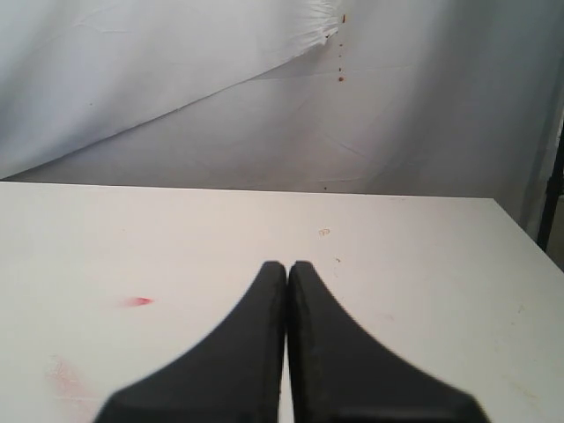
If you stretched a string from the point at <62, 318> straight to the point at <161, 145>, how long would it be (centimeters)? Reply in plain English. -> Just about 61.4 cm.
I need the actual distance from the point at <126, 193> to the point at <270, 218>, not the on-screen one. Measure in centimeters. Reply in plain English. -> Close to 24.8 cm.
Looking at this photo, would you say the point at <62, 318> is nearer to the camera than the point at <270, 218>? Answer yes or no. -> yes
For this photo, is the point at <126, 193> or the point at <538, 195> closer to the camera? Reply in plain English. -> That would be the point at <126, 193>.
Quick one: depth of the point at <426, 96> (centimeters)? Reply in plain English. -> Its depth is about 94.1 cm.
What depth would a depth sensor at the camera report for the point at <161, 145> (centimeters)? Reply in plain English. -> The depth is 99.6 cm.
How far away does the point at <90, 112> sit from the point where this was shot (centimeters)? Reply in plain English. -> The depth is 96.7 cm.
